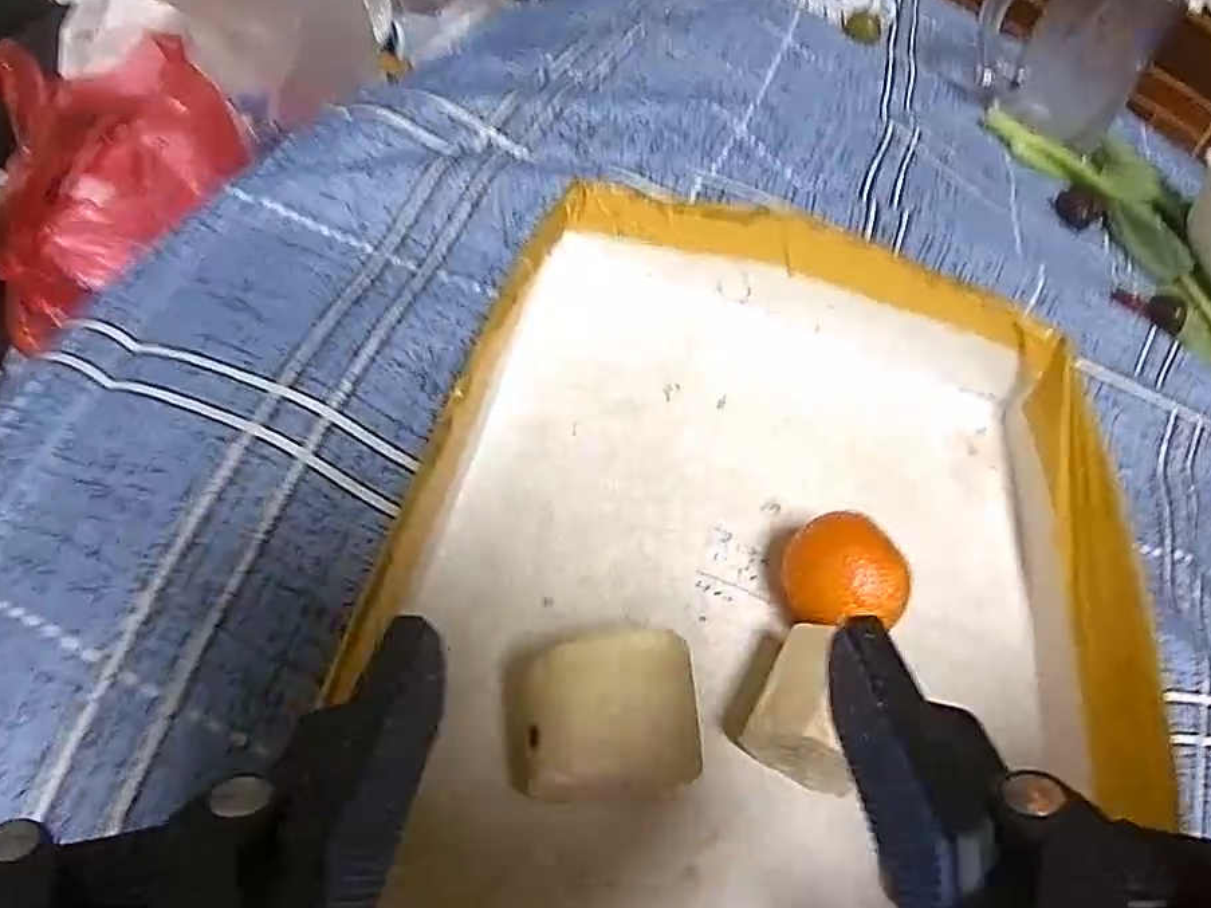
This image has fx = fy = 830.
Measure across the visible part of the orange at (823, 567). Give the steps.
True span ≈ 3.7 cm
Endpoints: (770, 565), (910, 571)
Span in pixels = sqrt((910 - 770)^2 + (571 - 565)^2) = 140 px
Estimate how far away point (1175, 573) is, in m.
0.271
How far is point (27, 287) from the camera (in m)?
0.469
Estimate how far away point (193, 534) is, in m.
0.174
